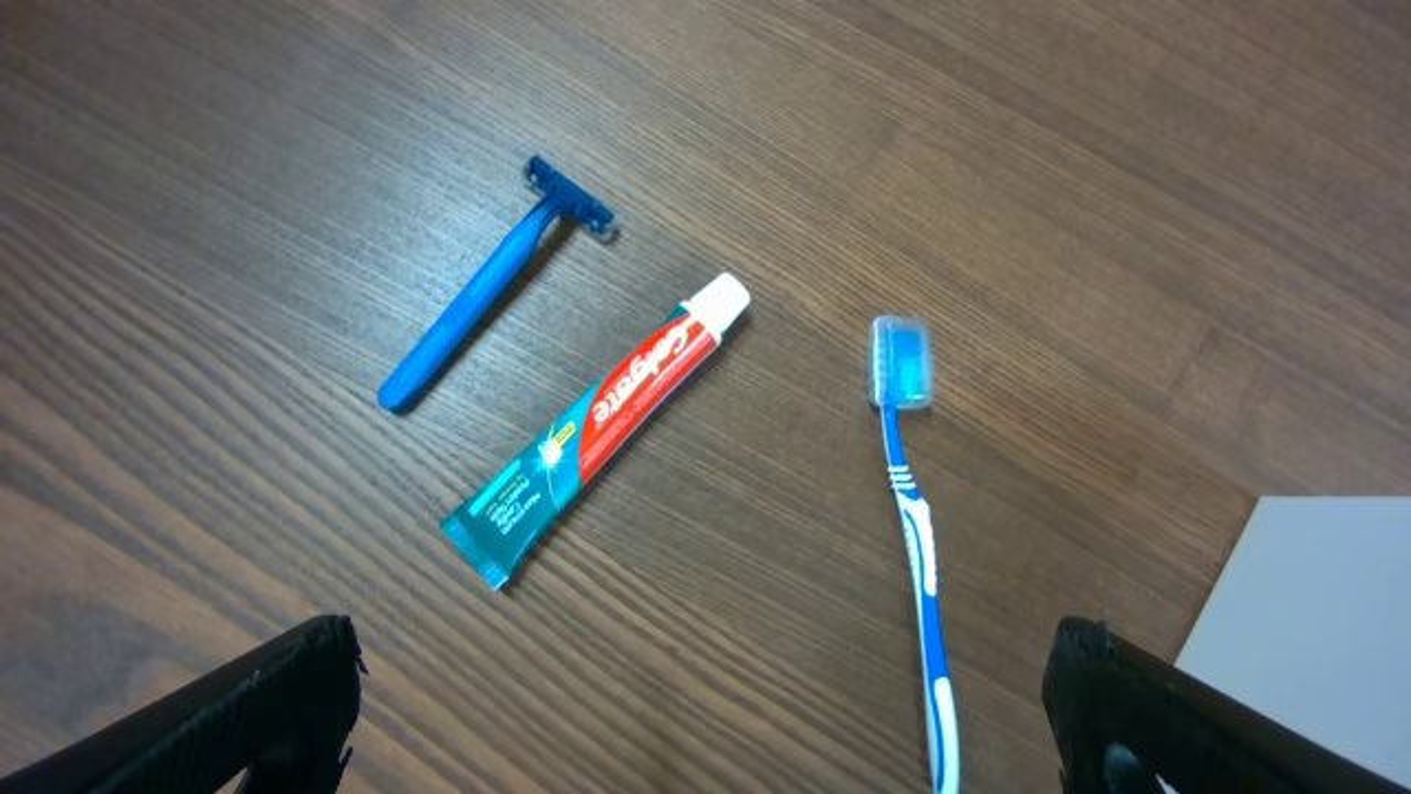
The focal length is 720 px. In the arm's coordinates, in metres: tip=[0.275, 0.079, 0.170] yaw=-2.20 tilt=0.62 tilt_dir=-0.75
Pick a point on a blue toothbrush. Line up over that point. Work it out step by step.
Blue toothbrush: at (898, 334)
Where the gripper would land: (662, 563)
Gap right in the picture ≈ 0.091 m
Gap up in the picture ≈ 0.090 m
Picture right, in the arm's axes = (cos(yaw), sin(yaw)) = (cos(-2.20), sin(-2.20)) = (-0.589, -0.808)
Picture up, in the arm's axes = (-sin(yaw), cos(yaw)) = (0.808, -0.589)
Move = gap right × picture right + gap up × picture up = 0.091 × (-0.589, -0.808) + 0.090 × (0.808, -0.589) = (0.019, -0.127) m
Goal = tip + move = (0.275, 0.079) + (0.019, -0.127) = (0.294, -0.048) m
Length of the move = √(0.019² + (-0.127)²) = 0.128 m
Already lined up (within 0.02 m)? 0.128 ≥ 0.02, so no
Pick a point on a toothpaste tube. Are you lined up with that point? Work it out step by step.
Toothpaste tube: at (501, 519)
Where the gripper would land: (662, 563)
Gap right in the picture ≈ -0.059 m
Gap up in the picture ≈ 0.016 m
Picture right, in the arm's axes = (cos(yaw), sin(yaw)) = (cos(-2.20), sin(-2.20)) = (-0.589, -0.808)
Picture up, in the arm's axes = (-sin(yaw), cos(yaw)) = (0.808, -0.589)
Move = gap right × picture right + gap up × picture up = -0.059 × (-0.589, -0.808) + 0.016 × (0.808, -0.589) = (0.048, 0.038) m
Goal = tip + move = (0.275, 0.079) + (0.048, 0.038) = (0.323, 0.117) m
Length of the move = √(0.048² + 0.038²) = 0.061 m
Lined up (within 0.02 m)? 0.061 ≥ 0.02, so no
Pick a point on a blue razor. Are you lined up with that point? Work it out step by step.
Blue razor: at (565, 201)
Where the gripper would land: (662, 563)
Gap right in the picture ≈ -0.040 m
Gap up in the picture ≈ 0.139 m
Picture right, in the arm's axes = (cos(yaw), sin(yaw)) = (cos(-2.20), sin(-2.20)) = (-0.589, -0.808)
Picture up, in the arm's axes = (-sin(yaw), cos(yaw)) = (0.808, -0.589)
Move = gap right × picture right + gap up × picture up = -0.040 × (-0.589, -0.808) + 0.139 × (0.808, -0.589) = (0.136, -0.050) m
Goal = tip + move = (0.275, 0.079) + (0.136, -0.050) = (0.411, 0.029) m
Length of the move = √(0.136² + (-0.050)²) = 0.145 m
Lined up (within 0.02 m)? 0.145 ≥ 0.02, so no
